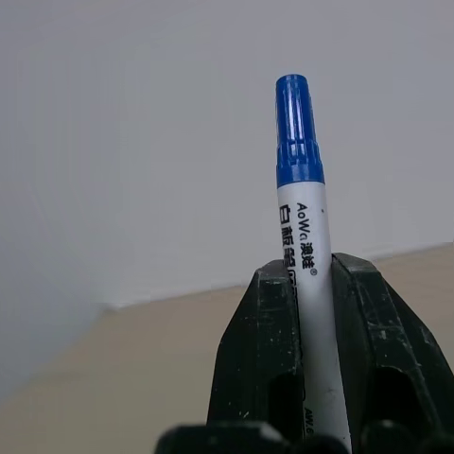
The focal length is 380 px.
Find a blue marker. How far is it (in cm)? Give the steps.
Pixel: (300, 172)
Endpoints: (286, 265), (330, 261)
Span in pixels = √((330 - 286)² + (265 - 261)²) = 44 px
Real span ≈ 1.1 cm
Distance from the camera = focal length · real span / span in pixels = 380 · 1.1 / 44 = 9.5 cm
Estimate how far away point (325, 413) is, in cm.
8.5
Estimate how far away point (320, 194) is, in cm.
9.8
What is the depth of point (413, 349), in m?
0.062
